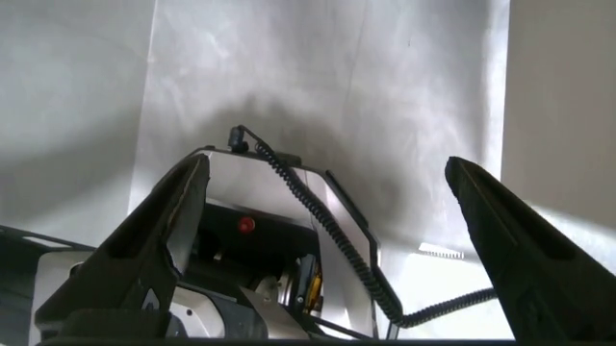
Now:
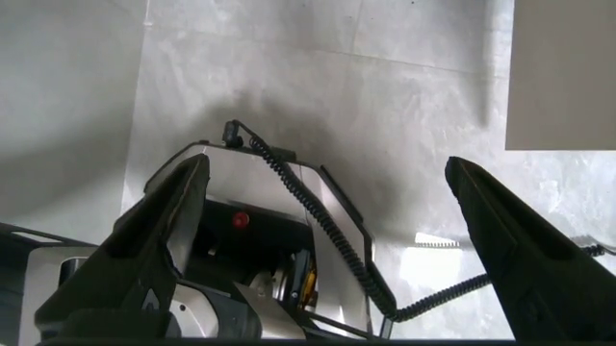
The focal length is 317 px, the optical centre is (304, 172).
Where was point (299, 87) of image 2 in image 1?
[305, 94]
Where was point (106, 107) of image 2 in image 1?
[115, 113]
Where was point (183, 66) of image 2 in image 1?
[189, 71]
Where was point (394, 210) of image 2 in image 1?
[398, 218]
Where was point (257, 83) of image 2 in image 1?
[262, 88]
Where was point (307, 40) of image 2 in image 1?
[312, 46]
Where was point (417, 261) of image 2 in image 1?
[422, 269]
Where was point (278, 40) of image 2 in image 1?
[283, 46]
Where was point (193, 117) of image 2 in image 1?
[200, 122]
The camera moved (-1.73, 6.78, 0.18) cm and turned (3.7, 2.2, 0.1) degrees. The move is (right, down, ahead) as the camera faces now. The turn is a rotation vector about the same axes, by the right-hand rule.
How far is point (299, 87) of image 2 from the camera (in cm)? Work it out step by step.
Match in image 1: (305, 94)
Lens distortion: small
Without the rotation = (305, 94) rotated by (-3.7, -2.2, -0.1) degrees = (293, 115)
Parallax in y = 115 - 87 = 28 px
Pixels from centre = 115 - 172 = -57 px
Depth = (focal length * move down - pixels from centre * move ahead) / parallax = (317 * 6.78 - (-57) * 0.18) / 28 = (2149.26 - (-10.26)) / 28 = 2159.52 / 28 = 77.1 cm
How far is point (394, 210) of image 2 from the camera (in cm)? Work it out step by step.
Match in image 1: (398, 218)
Lens distortion: small
Without the rotation = (398, 218) rotated by (-3.7, -2.2, -0.1) degrees = (386, 238)
Parallax in y = 238 - 210 = 28 px
Pixels from centre = 238 - 172 = 66 px
Depth = (focal length * move down - pixels from centre * move ahead) / parallax = (317 * 6.78 - 66 * 0.18) / 28 = (2149.26 - 11.88) / 28 = 2137.38 / 28 = 76.3 cm
